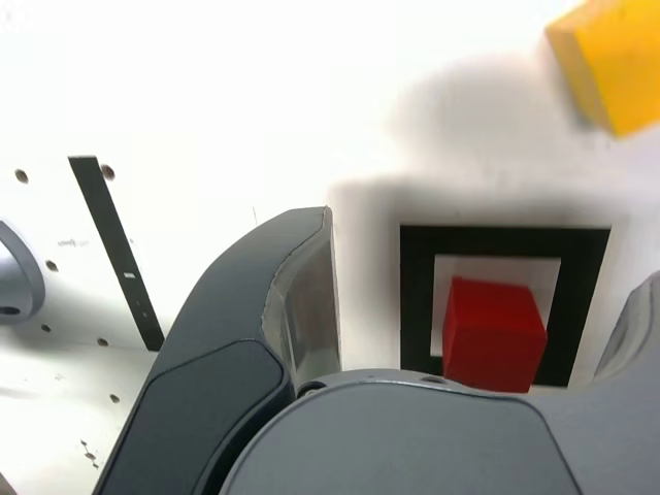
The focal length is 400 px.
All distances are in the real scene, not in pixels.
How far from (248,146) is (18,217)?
0.585 ft

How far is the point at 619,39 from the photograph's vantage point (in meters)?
0.120

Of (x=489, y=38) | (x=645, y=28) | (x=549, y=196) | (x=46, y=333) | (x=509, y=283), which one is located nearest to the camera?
(x=645, y=28)

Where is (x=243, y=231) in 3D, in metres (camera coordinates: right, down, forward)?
(-0.048, -0.010, 0.232)

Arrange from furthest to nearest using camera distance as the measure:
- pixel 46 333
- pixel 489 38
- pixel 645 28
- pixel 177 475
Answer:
1. pixel 46 333
2. pixel 489 38
3. pixel 645 28
4. pixel 177 475

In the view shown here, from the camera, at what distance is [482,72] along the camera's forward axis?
0.549 ft

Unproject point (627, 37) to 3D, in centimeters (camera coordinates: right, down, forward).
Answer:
(9.0, -6.3, 12.0)

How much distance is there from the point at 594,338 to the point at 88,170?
30.1 cm

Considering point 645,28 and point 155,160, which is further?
point 155,160

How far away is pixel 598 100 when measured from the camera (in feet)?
0.436

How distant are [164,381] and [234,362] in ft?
0.041

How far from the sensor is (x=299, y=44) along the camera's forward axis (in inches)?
6.97

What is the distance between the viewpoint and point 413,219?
0.206 meters

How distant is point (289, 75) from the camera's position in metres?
0.184

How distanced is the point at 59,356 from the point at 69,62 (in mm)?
244

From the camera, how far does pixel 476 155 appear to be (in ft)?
0.603

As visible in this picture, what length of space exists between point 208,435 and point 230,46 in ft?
0.574

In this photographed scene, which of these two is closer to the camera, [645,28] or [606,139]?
[645,28]

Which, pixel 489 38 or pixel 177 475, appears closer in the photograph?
pixel 177 475

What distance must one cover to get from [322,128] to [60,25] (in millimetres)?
139

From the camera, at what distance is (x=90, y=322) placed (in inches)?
11.89

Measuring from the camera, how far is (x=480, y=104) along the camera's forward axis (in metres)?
0.173

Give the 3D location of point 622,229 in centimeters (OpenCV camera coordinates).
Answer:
(13.8, -0.9, 18.6)
